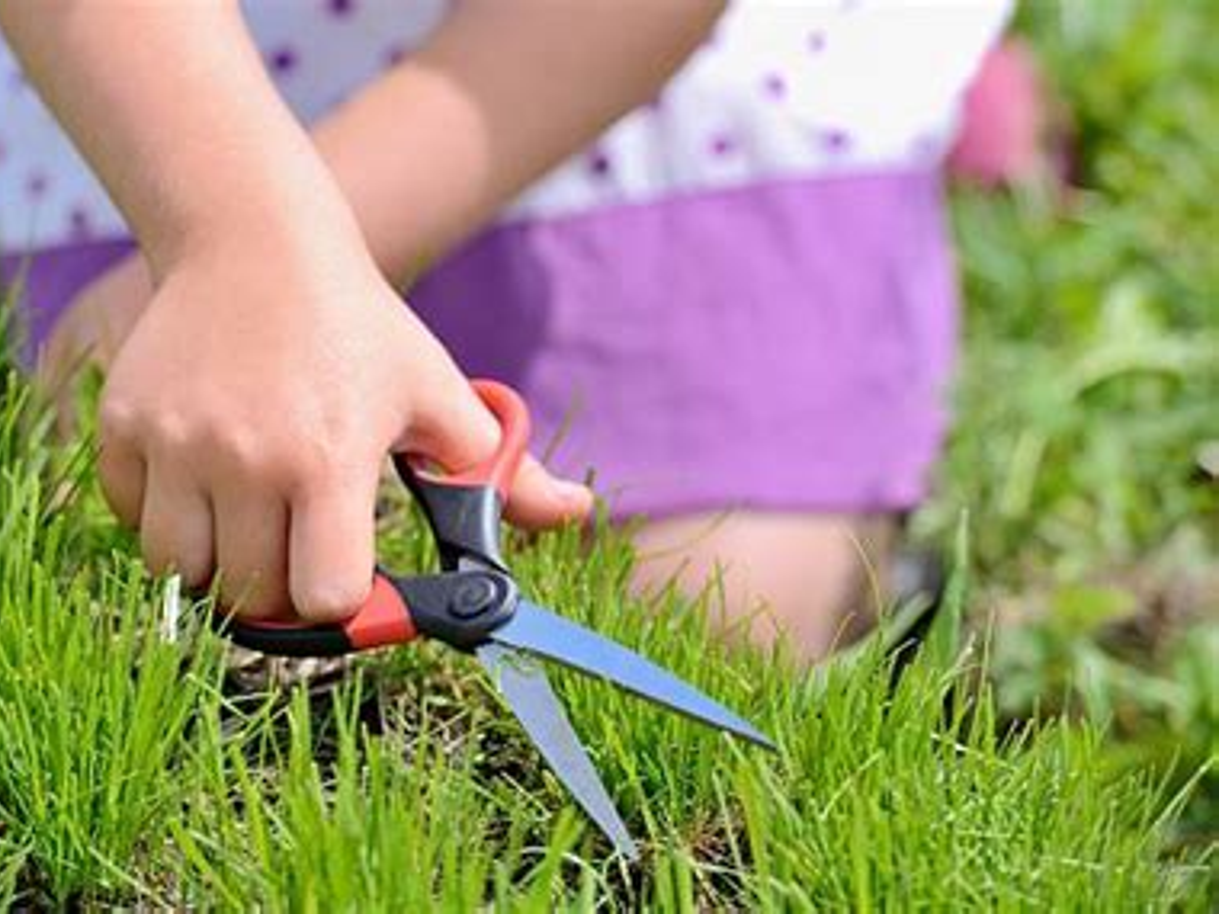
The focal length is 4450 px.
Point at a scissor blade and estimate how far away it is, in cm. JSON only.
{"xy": [617, 668], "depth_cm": 99.0}
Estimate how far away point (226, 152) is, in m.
1.091
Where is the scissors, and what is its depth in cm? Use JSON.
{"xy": [495, 620], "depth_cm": 101.2}
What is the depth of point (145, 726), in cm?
97.5
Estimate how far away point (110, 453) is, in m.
1.071
